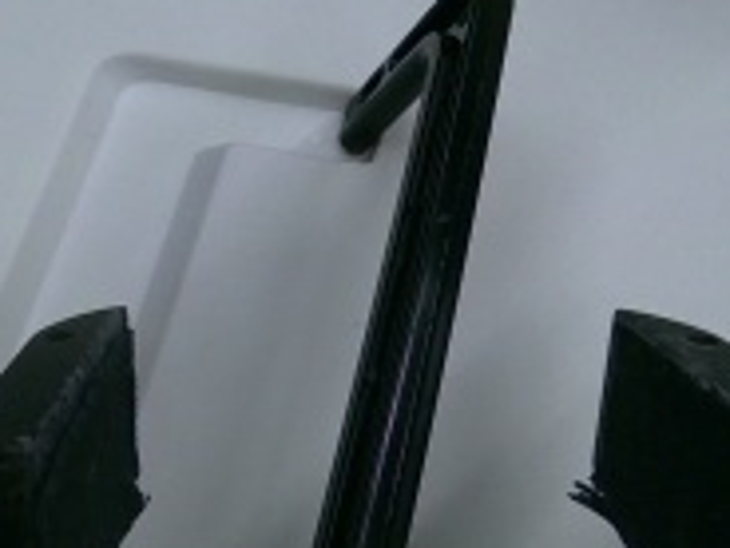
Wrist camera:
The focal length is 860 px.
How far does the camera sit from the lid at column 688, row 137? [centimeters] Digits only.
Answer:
17.0
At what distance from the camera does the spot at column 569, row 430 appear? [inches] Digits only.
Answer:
5.8
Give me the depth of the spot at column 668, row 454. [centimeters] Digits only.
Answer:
9.1
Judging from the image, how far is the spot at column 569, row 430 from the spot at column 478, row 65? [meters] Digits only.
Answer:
0.063
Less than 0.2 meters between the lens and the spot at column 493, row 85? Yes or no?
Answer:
Yes
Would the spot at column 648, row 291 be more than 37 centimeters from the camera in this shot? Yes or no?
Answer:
No
